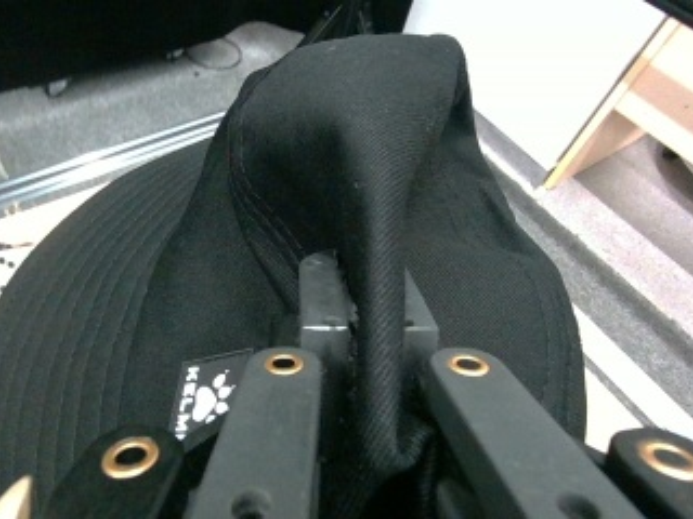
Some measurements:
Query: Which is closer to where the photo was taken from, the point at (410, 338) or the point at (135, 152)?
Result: That's the point at (410, 338).
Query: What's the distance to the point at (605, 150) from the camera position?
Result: Around 1.7 m.
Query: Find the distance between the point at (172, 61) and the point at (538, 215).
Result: That's roughly 1.4 m.
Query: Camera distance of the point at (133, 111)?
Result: Depth: 1.5 m.
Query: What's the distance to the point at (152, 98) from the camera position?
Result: That's 1.5 m.
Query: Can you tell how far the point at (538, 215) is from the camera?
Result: Close to 1.5 m.
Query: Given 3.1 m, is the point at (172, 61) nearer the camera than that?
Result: Yes.
